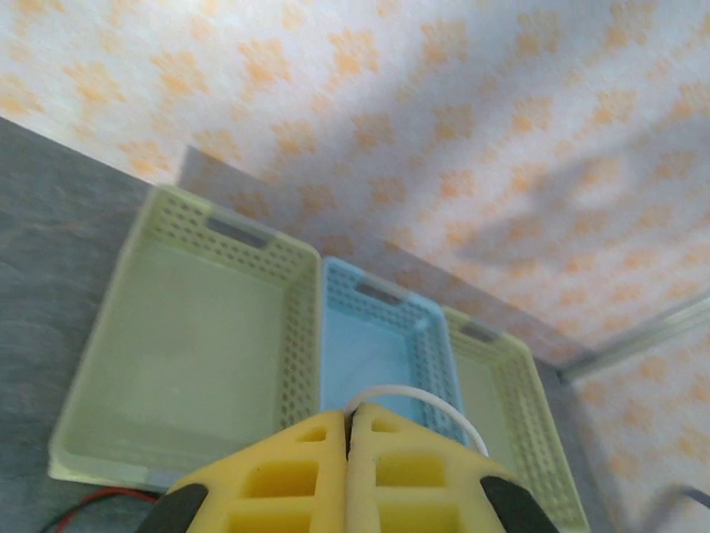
* **depth difference (the point at (438, 173) farther than the point at (449, 53)):** 5 inches.
* **depth difference (the point at (323, 277) farther than the point at (71, 420)):** 9 inches.
* **depth difference (the point at (538, 465) farther than the point at (174, 331)):** 7 inches.
* **the point at (90, 119) camera distance:** 20 inches.
* **the point at (323, 277) to the point at (449, 53) straight line:** 11 inches.
